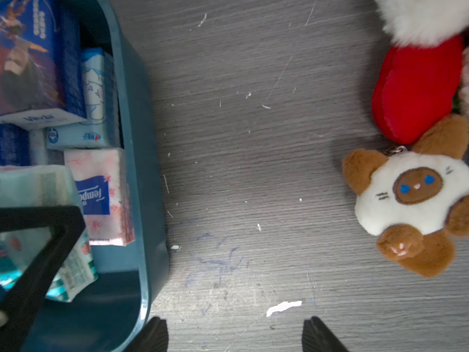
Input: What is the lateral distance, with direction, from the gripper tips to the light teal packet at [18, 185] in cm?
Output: left: 12.6
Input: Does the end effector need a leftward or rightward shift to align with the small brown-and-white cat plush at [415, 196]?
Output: right
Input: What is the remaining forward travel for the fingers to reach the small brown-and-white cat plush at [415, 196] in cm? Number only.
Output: 7.6
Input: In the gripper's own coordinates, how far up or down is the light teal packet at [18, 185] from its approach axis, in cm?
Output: up: 3.9
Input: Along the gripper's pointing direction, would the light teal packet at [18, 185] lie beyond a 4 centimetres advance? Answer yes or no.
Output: yes
